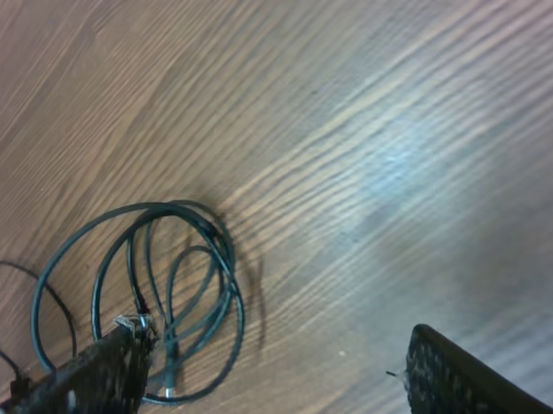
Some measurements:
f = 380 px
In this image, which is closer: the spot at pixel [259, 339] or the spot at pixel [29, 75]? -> spot at pixel [259, 339]
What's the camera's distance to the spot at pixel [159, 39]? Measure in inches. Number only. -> 12.4
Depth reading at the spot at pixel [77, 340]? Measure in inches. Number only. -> 14.5
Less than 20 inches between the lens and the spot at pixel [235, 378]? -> yes
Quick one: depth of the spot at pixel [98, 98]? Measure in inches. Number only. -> 13.6
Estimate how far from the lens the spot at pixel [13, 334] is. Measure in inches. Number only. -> 16.1
